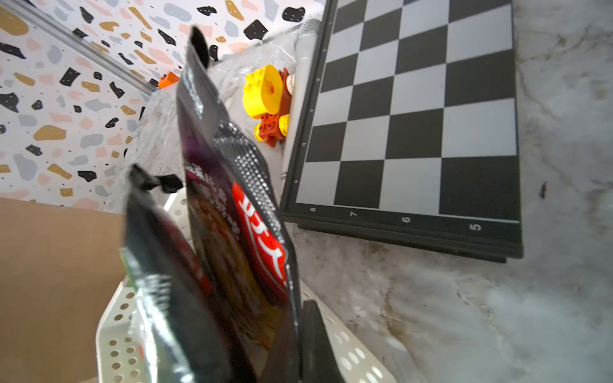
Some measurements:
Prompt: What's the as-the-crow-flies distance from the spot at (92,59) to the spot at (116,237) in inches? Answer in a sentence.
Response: The Euclidean distance from the spot at (92,59) to the spot at (116,237) measures 23.5 in.

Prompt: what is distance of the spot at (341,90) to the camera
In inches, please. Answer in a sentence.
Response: From the lens, the spot at (341,90) is about 8.9 in away.

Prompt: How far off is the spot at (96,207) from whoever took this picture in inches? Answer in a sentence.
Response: The distance from the camera to the spot at (96,207) is 26.3 in.

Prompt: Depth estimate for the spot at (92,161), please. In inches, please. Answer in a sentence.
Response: The distance from the camera to the spot at (92,161) comes out to 25.7 in.

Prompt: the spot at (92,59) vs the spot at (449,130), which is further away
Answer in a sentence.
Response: For the spot at (92,59) versus the spot at (449,130), the deeper object is the spot at (92,59).

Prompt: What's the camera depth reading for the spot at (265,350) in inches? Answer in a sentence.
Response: The camera is separated from the spot at (265,350) by 3.9 in.

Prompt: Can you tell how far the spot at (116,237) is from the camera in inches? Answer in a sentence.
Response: The image puts the spot at (116,237) at a depth of 14.1 in.

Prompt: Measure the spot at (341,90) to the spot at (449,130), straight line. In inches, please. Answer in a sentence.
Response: A straight line from the spot at (341,90) to the spot at (449,130) would be 4.4 in long.

